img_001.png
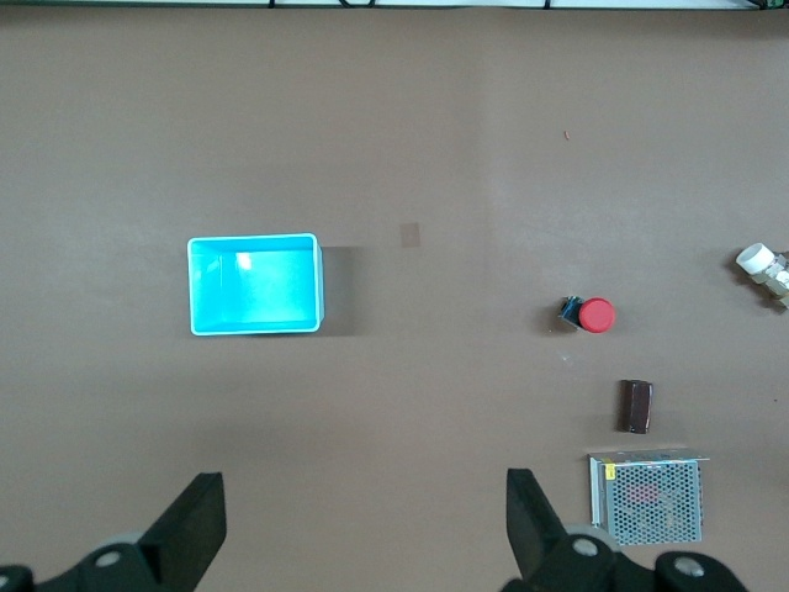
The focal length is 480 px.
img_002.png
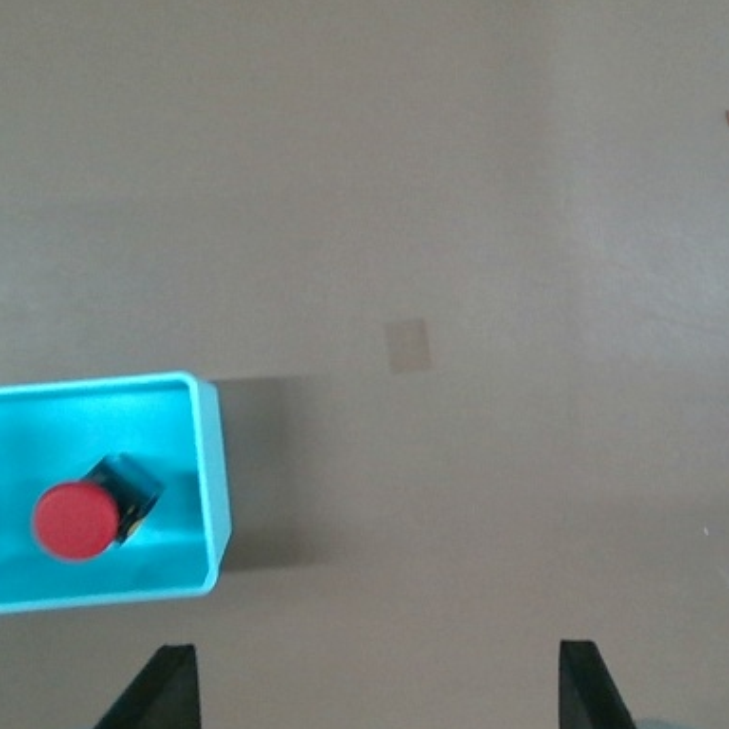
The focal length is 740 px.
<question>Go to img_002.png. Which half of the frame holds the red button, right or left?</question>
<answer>Left.</answer>
